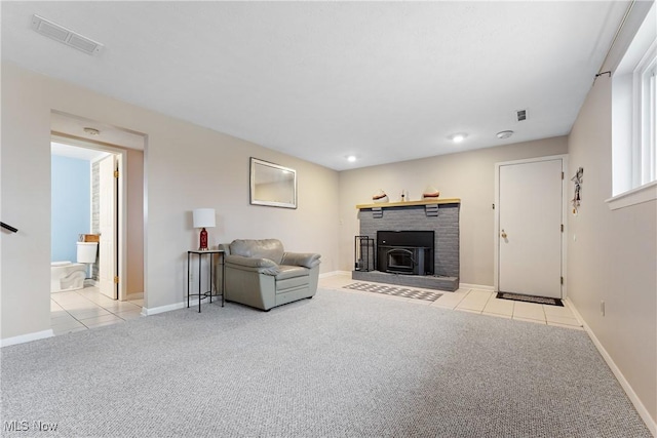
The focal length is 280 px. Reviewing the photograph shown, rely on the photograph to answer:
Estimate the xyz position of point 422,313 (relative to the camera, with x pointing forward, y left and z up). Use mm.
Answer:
(3361, -1116, -1122)

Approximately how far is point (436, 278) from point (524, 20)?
12.4 ft

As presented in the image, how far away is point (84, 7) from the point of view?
5.85ft

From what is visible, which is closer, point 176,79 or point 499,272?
point 176,79

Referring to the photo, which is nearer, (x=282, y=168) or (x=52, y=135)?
(x=52, y=135)

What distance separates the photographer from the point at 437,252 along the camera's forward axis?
5.16 m

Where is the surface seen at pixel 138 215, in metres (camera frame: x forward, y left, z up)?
(4.29, 2.88, 0.05)

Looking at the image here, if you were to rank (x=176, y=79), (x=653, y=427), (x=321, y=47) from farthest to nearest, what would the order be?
(x=176, y=79) > (x=321, y=47) > (x=653, y=427)

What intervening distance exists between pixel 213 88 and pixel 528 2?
2613 millimetres

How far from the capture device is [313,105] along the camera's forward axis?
319 cm

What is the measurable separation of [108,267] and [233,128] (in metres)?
2.93

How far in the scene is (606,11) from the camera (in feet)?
5.84

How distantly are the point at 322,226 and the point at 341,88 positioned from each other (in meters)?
3.62

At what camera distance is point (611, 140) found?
2113 mm

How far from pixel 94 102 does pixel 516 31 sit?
3.81 meters

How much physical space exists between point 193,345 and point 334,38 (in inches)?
107

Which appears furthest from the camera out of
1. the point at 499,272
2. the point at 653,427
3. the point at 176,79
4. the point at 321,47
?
the point at 499,272

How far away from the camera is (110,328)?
112 inches

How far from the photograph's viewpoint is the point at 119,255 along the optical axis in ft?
13.7

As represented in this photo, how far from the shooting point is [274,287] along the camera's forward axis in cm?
350

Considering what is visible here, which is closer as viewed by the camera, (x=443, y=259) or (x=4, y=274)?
(x=4, y=274)

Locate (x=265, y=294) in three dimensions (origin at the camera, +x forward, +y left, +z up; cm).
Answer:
(338, 75, -91)

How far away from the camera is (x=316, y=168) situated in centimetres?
598
